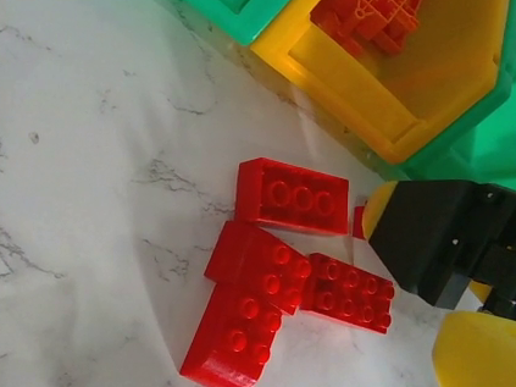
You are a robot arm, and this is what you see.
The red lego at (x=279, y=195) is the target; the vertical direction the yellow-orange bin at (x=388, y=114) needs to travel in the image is down.
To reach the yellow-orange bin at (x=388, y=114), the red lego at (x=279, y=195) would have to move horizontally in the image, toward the right.
